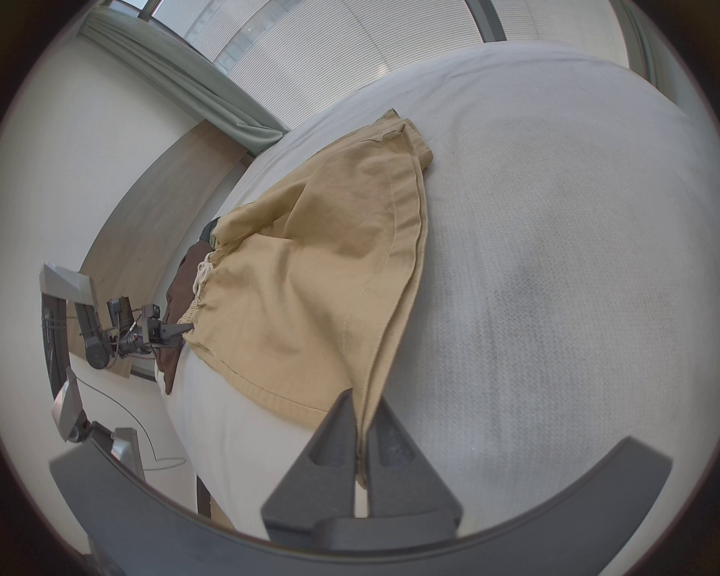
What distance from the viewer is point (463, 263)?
0.351ft

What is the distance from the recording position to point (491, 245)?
0.332 feet

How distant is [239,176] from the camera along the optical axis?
1.036 metres

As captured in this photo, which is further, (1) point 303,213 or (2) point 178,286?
(2) point 178,286

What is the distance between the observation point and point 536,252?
0.084 meters

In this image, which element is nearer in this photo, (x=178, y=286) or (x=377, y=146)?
(x=377, y=146)

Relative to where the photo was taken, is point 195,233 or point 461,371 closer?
point 461,371

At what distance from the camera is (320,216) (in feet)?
0.511

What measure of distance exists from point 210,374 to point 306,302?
0.219m

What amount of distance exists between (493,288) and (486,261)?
17 mm

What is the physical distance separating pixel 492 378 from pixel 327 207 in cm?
15.6

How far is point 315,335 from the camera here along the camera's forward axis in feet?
0.449

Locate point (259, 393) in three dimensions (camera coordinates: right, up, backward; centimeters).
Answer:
(-8.7, -9.1, -14.6)

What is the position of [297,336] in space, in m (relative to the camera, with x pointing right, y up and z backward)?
(-0.048, -0.037, -0.146)

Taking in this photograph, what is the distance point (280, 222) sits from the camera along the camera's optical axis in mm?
222

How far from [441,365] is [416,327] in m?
0.026

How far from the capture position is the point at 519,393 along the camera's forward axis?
6.7 cm

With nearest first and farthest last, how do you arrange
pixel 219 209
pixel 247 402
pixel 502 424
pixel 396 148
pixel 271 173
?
pixel 502 424 → pixel 396 148 → pixel 247 402 → pixel 271 173 → pixel 219 209

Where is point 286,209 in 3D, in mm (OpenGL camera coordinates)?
(-84, 92, -208)

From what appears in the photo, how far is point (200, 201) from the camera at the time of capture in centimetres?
83.6

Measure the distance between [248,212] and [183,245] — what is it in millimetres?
930

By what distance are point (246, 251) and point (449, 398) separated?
27.6 centimetres

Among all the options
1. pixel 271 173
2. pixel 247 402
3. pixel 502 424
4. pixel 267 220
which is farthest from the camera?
pixel 271 173
